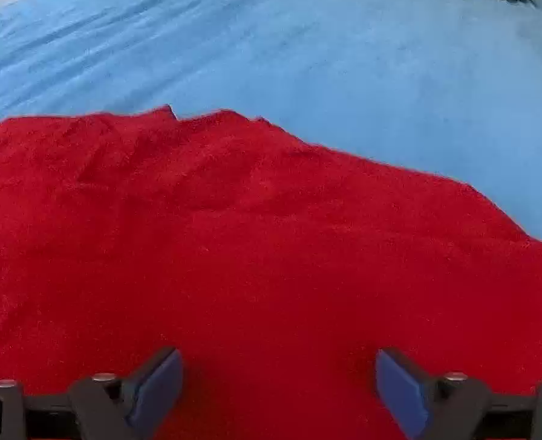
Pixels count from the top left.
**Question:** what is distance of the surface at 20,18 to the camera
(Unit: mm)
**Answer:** 632 mm

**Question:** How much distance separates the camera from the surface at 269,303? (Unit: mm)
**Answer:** 158 mm

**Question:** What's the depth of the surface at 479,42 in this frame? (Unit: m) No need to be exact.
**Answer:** 0.50 m

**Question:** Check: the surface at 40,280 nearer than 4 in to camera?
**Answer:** No

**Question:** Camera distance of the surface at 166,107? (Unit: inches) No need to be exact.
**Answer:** 13 in

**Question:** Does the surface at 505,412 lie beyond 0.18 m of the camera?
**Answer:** No

